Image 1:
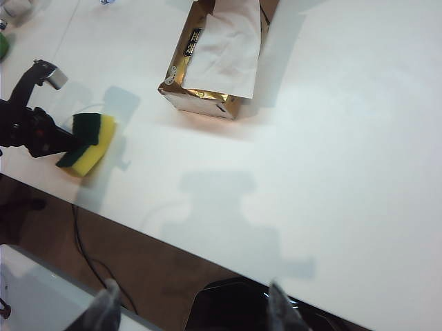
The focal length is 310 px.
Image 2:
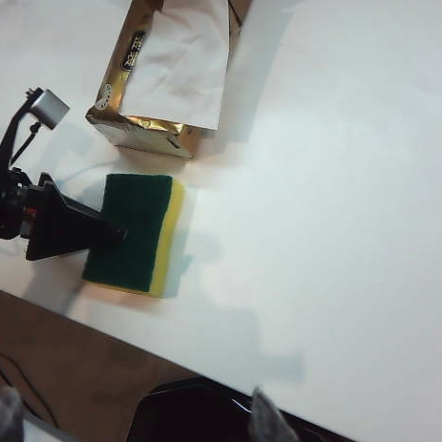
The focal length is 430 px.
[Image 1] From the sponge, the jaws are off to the right as seen in the photo.
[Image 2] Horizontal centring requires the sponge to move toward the right.
